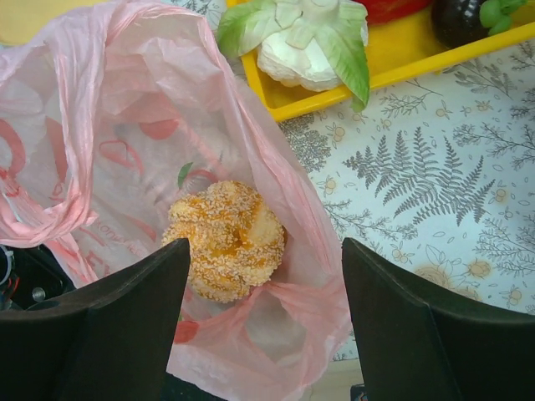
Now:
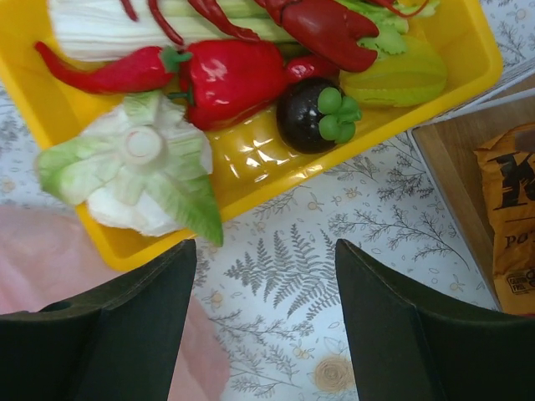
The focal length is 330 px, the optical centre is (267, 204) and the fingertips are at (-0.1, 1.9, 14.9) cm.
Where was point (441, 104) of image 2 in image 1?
out of view
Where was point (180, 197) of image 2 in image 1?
[342, 49]
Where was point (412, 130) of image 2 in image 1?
out of view
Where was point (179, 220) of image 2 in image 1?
[337, 69]
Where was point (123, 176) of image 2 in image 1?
[298, 25]
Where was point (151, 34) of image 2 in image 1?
out of view
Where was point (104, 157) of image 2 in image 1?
[288, 6]
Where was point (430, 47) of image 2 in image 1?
out of view
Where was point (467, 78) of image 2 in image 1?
out of view
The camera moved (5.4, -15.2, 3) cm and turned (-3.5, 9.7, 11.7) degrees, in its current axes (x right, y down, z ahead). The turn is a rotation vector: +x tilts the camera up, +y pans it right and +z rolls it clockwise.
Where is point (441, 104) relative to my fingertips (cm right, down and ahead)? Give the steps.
Same point in image 1: out of view, so can't triangulate
Estimated depth ≈ 26.6 cm
Right of the camera ≈ 14.2 cm
Down from the camera ≈ -8.1 cm
Offset = (right, down, depth) − fingertips = (14.2, -8.1, 26.6) − (-0.1, 1.9, 14.9) = (14.3, -10.0, 11.7) cm
Is that point where the fingertips would close? no
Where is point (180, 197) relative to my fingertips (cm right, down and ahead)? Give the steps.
Same point in image 1: (342, 49)
Lens distortion: small
Without the rotation = (342, 49) rotated by (3.5, -9.7, -11.7) degrees = (251, 20)
Shift in y = 20 − 197 = -177 px
Pixels from centre = 20 − 204 = -184 px
Depth = (focal length × move down − pixels from centre × move ahead) / shift = (330 × (-15.2) − (-184) × 3) / (-177) = (-5016 − (-552)) / (-177) = -4464 / (-177) = 25.2 cm
Right of the camera = (x − centre x) × depth / focal length = (180 − 267) × 25.2 / 330 = -6.6 cm
Down from the camera = (y − centre y) × depth / focal length = (197 − 204) × 25.2 / 330 = -0.5 cm
Offset = (right, down, depth) − fingertips = (-6.6, -0.5, 25.2) − (-0.1, 1.9, 14.9) = (-6.5, -2.4, 10.3) cm
Is that point where the fingertips would close? no
